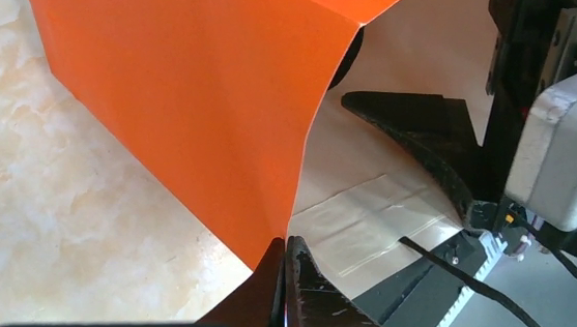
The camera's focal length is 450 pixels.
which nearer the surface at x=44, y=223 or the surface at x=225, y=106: the surface at x=225, y=106
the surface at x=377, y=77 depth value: 33 cm
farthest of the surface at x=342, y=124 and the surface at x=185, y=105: the surface at x=342, y=124
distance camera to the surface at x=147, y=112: 18 cm
